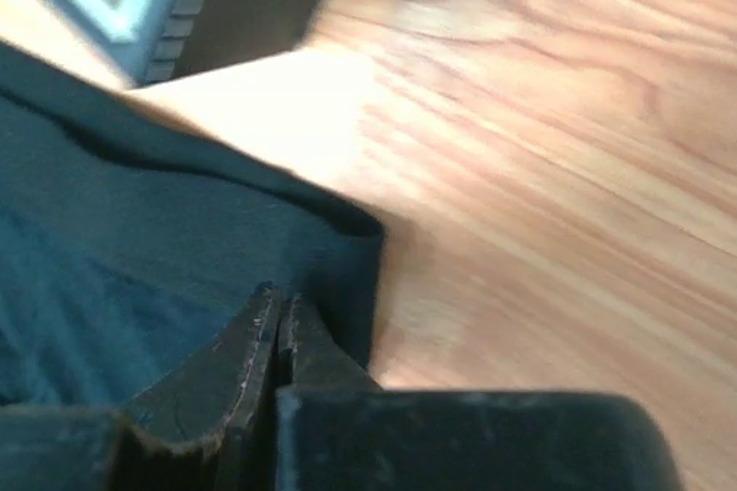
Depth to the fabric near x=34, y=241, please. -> about 0.203 meters
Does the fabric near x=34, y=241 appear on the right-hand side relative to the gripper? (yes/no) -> no
